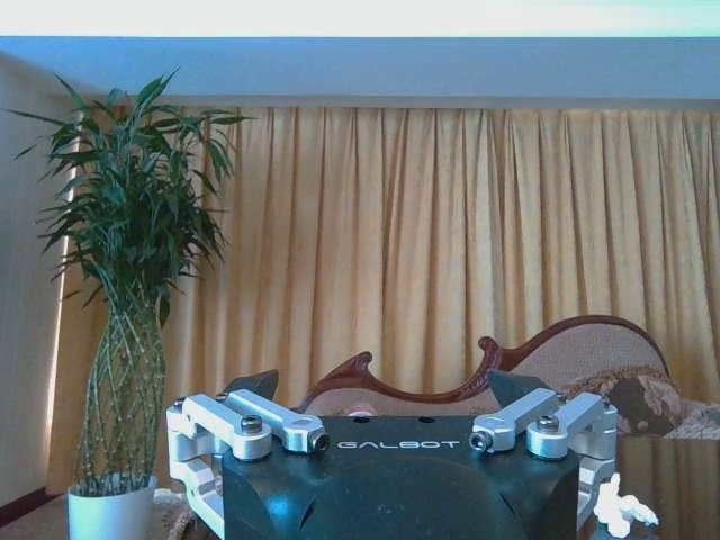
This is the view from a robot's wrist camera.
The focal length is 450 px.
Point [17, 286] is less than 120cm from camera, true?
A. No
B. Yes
A
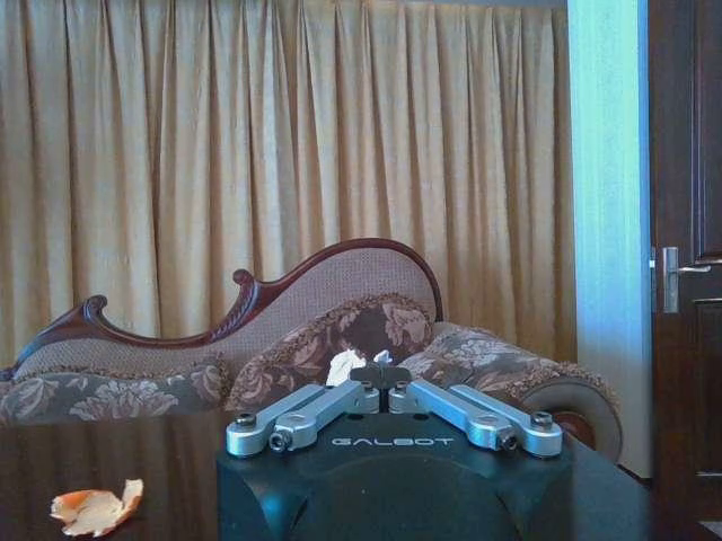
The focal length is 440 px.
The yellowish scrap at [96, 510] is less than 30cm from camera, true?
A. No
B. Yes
A
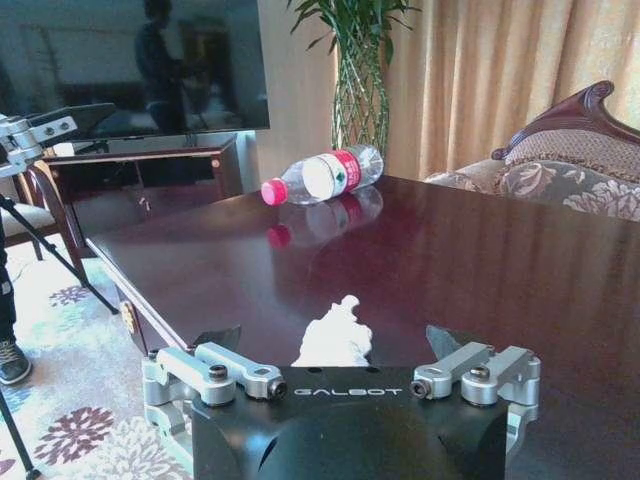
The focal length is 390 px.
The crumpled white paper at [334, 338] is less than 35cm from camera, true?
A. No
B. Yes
B
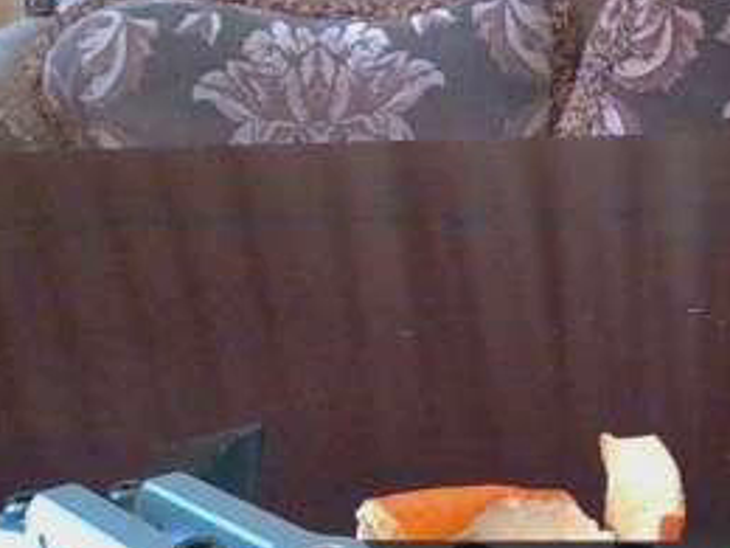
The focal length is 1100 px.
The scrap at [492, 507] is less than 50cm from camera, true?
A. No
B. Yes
B
